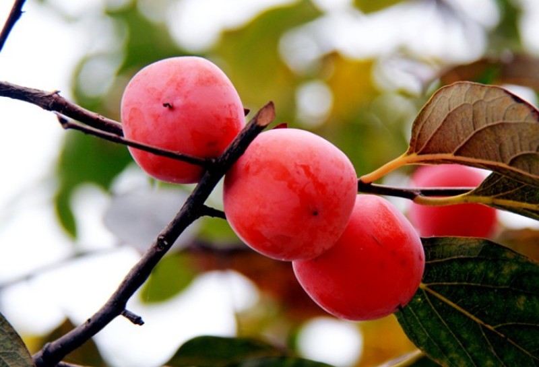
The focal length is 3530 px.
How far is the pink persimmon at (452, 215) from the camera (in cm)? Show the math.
Endpoints: (408, 213), (497, 213)
Actual span ~ 4.2 cm
Apparent span = 497 - 408 = 89 px
Depth = focal length * actual span / apparent span = 3530 * 4.2 / 89 = 166.6 cm
